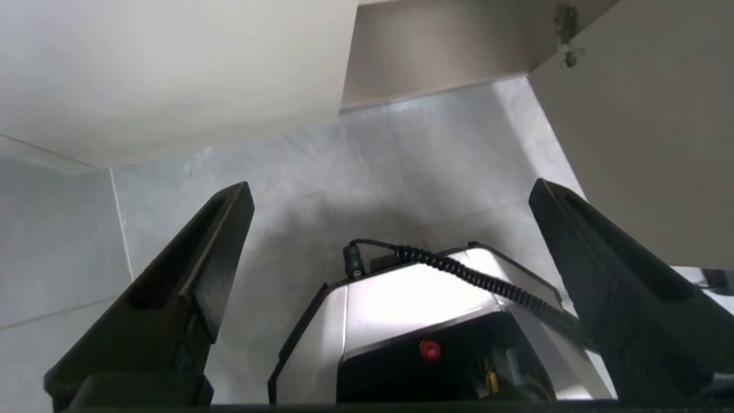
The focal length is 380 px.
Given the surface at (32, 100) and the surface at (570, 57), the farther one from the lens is the surface at (570, 57).
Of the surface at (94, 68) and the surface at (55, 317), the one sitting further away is the surface at (55, 317).
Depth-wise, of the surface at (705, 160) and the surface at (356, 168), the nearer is the surface at (705, 160).
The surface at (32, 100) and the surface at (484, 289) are 54.5 cm apart.
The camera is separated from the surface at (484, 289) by 51.1 cm.
